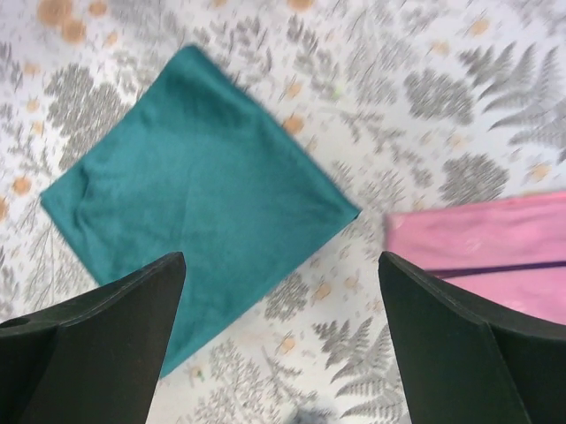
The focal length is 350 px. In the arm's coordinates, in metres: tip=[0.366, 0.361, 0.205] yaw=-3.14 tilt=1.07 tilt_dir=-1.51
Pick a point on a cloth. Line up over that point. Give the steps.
Cloth: pixel (197, 176)
Where the gripper would land: (304, 273)
Error right in the image ≈ -0.106 m
Error up in the image ≈ 0.096 m
Image right, in the arm's axes = (cos(yaw), sin(yaw)) = (cos(-3.14), sin(-3.14)) = (-1.000, -0.002)
Image up, in the arm's axes = (-sin(yaw), cos(yaw)) = (0.002, -1.000)
Move = error right × image right + error up × image up = -0.106 × (-1.000, -0.002) + 0.096 × (0.002, -1.000) = (0.106, -0.096) m
Target = tip + move = (0.366, 0.361) + (0.106, -0.096) = (0.472, 0.265) m
Length of the move = √(0.106² + (-0.096)²) = 0.143 m
Lined up to begin with (within 0.02 m)? 0.143 ≥ 0.02, so no
